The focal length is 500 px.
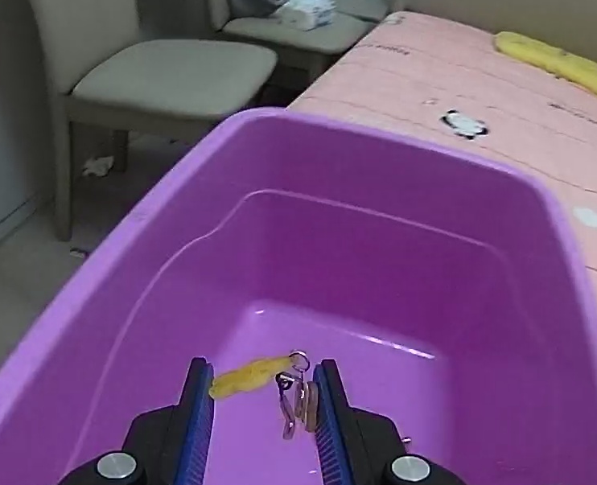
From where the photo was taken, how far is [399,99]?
92.2 cm

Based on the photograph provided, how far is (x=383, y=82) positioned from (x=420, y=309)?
686mm

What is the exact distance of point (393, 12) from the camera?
1.657 metres

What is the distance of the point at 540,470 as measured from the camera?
213 millimetres

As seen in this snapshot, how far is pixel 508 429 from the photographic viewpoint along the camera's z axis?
27.1 centimetres

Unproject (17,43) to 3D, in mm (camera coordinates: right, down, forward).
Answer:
(-659, -478, 966)

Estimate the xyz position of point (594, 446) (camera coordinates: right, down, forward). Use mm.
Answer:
(133, 89, 176)

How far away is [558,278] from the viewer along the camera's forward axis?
0.271 metres

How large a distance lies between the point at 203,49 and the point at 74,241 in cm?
58.0

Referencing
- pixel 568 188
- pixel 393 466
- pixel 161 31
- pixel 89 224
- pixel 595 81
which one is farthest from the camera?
pixel 161 31

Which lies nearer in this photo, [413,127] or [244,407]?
[244,407]

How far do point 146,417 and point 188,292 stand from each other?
0.725 ft

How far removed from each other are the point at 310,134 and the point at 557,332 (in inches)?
8.76

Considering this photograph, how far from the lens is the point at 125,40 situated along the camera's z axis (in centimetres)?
108.7

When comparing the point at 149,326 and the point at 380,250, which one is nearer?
the point at 149,326

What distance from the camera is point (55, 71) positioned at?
0.885 meters

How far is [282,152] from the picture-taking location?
375 millimetres

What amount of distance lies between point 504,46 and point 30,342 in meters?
1.605

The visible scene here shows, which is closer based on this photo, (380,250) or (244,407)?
(244,407)

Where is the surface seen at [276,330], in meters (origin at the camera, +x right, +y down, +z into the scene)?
(-0.019, 0.078, 0.432)

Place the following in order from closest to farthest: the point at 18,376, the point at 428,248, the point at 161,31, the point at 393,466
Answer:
the point at 393,466, the point at 18,376, the point at 428,248, the point at 161,31

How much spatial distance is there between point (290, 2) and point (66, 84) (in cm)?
68.5

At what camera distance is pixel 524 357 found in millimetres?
286
